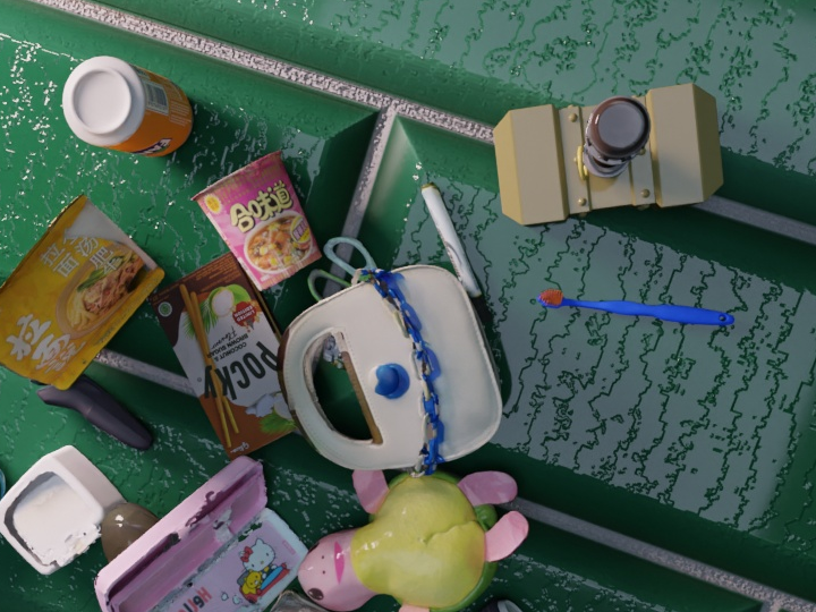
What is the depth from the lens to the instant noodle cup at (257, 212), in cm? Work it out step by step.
Edges: (234, 171), (291, 276)
Physical size across the line of sight ≈ 11.5 cm
Size in the image = √((291 − 234)² + (276 − 171)²) = 119 px
Focal length ≈ 1040 px
Distance = focal length × physical size ÷ size in the image = 1040 × 11.5 ÷ 119 = 100.5 cm
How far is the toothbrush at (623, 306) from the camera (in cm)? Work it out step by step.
Edges: (538, 296), (734, 320)
Physical size across the line of sight ≈ 18.6 cm
Size in the image = √((734 − 538)² + (320 − 296)²) = 197 px
Distance = focal length × physical size ÷ size in the image = 1040 × 18.6 ÷ 197 = 98.2 cm
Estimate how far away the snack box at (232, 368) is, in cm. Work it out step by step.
Edges: (192, 272), (275, 441)
Physical size across the line of sight ≈ 18.9 cm
Size in the image = √((275 − 192)² + (441 − 272)²) = 188 px
Distance = focal length × physical size ÷ size in the image = 1040 × 18.9 ÷ 188 = 104.6 cm
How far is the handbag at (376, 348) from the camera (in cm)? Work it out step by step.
Edges: (280, 372), (496, 372)
Physical size across the line of sight ≈ 20.0 cm
Size in the image = 496 − 280 = 216 px
Distance = focal length × physical size ÷ size in the image = 1040 × 20.0 ÷ 216 = 96.3 cm
